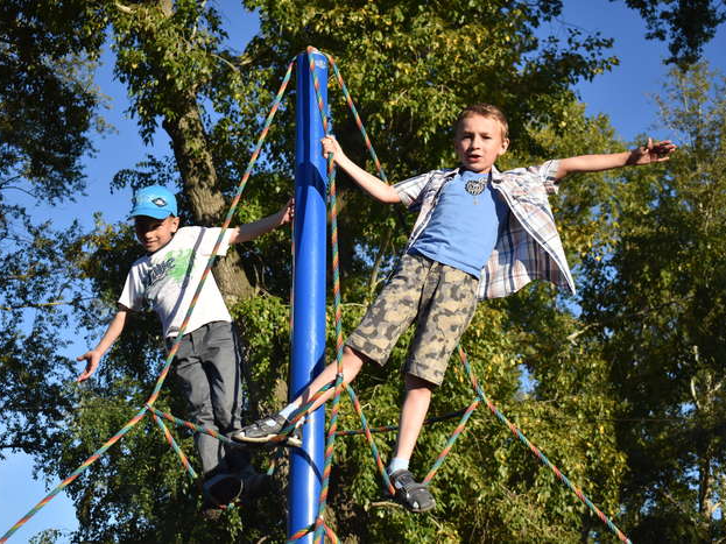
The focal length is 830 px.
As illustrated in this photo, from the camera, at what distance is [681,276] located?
12547 millimetres

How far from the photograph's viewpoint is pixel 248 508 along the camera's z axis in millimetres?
10626

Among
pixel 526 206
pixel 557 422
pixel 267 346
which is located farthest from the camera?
pixel 557 422

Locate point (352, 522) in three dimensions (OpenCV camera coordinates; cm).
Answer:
(-11, 257, 855)

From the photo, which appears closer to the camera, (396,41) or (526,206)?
(526,206)

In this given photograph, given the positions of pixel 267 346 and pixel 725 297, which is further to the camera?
pixel 725 297

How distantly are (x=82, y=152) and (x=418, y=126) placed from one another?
7.33 m

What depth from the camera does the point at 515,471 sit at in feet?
27.9

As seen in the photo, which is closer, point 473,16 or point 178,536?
point 473,16

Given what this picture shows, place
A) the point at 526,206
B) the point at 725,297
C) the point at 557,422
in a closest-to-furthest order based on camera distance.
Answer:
the point at 526,206
the point at 557,422
the point at 725,297

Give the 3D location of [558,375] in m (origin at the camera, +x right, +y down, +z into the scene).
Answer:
(2.60, 1.38, 11.07)

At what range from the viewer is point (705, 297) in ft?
40.5

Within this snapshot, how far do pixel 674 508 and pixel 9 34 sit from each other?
41.7 feet

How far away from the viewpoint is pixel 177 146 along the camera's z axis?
8241mm

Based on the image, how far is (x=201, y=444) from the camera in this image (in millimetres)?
3343

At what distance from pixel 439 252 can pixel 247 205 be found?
553 cm

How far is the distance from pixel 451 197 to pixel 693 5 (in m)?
7.65

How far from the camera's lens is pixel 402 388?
791 centimetres

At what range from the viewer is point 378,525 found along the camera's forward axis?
816cm

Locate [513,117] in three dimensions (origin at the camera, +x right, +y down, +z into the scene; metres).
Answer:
(1.66, -1.71, 9.17)

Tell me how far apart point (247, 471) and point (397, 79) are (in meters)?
5.04

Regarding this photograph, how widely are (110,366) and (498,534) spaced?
598 centimetres

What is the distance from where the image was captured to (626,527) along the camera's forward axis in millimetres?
14124
